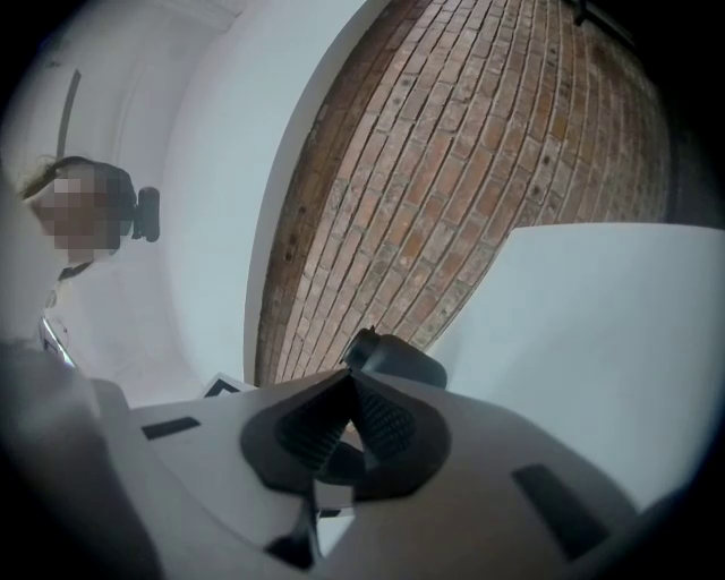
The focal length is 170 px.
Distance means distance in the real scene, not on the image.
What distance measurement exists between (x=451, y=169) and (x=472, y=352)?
44.3cm

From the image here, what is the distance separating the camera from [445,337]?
0.447 m

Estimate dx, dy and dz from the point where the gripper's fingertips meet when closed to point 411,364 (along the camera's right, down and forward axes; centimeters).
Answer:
(11.5, 9.4, 20.5)

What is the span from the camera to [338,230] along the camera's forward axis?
0.535 meters

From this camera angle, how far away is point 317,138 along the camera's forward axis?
46.4 cm

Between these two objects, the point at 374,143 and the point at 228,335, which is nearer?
the point at 374,143

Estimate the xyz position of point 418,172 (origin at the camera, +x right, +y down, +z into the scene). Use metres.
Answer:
(0.166, -0.315, 0.395)

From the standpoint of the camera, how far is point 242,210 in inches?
19.34

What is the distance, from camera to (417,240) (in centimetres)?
45.0

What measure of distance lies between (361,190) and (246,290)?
546 millimetres

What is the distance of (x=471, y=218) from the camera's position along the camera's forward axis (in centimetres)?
37.6

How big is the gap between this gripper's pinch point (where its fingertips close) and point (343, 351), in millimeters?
591

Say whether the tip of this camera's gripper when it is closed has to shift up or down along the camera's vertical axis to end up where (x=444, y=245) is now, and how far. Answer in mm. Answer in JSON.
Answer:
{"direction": "up", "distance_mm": 172}

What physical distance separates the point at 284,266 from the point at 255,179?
0.342m

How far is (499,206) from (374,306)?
18.14 inches

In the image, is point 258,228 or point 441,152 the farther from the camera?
point 258,228

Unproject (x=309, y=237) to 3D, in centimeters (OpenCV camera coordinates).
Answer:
(-16.7, -18.6, 58.4)

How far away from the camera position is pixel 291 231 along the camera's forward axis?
23.89 inches

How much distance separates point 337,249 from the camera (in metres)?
0.556

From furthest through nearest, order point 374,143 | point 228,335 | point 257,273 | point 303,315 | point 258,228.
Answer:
point 228,335, point 303,315, point 257,273, point 258,228, point 374,143

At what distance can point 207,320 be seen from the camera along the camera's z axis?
841 mm

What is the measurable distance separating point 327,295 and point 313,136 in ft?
1.878

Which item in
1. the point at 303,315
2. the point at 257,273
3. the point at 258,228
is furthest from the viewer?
the point at 303,315

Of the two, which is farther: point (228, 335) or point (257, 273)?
point (228, 335)

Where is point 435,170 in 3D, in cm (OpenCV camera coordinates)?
(20.8, -31.5, 37.6)

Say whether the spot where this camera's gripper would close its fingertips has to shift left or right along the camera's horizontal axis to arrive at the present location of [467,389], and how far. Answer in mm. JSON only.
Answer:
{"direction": "right", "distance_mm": 193}

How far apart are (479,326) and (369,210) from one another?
41.7 centimetres
